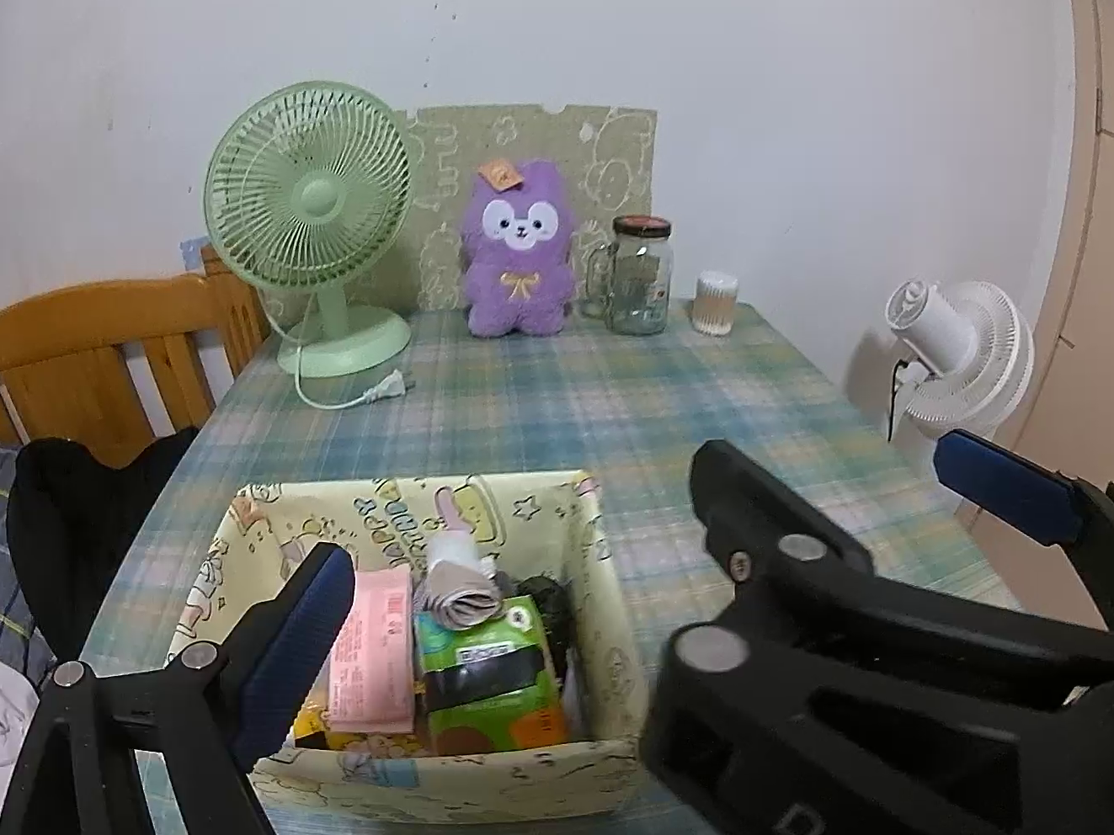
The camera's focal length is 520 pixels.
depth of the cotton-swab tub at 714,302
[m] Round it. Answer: 0.63 m.
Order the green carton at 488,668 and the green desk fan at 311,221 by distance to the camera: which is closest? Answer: The green carton.
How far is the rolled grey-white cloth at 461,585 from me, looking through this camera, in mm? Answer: 200 mm.
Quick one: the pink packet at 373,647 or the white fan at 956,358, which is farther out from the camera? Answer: The white fan.
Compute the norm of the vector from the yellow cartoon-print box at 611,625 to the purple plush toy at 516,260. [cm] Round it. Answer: 48 cm.
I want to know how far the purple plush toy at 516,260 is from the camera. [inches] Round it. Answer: 23 in.
